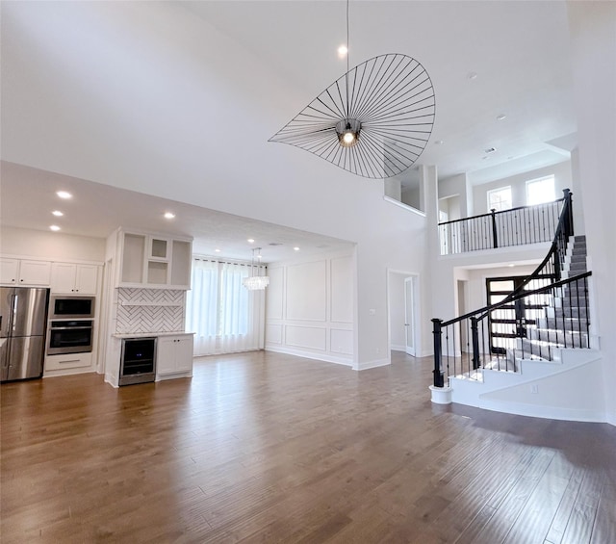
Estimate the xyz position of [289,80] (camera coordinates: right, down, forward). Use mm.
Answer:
(-355, -3621, 5867)

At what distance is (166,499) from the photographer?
2.22m

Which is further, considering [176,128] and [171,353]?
[171,353]

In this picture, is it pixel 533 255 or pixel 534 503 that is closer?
pixel 534 503

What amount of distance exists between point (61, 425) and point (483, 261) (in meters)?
9.15

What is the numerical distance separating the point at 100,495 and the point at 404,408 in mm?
3465

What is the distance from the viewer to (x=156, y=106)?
421cm

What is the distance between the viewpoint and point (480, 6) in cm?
448

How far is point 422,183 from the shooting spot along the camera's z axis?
9.52m

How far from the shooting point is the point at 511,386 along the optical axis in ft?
13.5

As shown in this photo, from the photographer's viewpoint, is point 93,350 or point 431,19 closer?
point 431,19

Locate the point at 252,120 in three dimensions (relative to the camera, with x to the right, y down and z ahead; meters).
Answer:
(-0.94, -2.55, 5.25)

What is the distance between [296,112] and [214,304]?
5616 mm

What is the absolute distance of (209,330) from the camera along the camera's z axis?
8.84m

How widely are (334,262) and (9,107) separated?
6.33 meters

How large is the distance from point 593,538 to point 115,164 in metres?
5.47

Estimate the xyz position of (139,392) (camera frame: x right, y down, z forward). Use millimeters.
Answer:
(-2743, 1953, 5039)

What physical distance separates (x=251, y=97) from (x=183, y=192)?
2.15m

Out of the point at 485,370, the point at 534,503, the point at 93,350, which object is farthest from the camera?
the point at 93,350

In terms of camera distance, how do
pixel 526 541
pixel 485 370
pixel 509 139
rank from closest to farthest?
pixel 526 541 → pixel 485 370 → pixel 509 139

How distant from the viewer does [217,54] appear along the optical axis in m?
4.87

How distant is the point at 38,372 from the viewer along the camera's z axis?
230 inches

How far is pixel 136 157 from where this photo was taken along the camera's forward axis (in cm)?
404
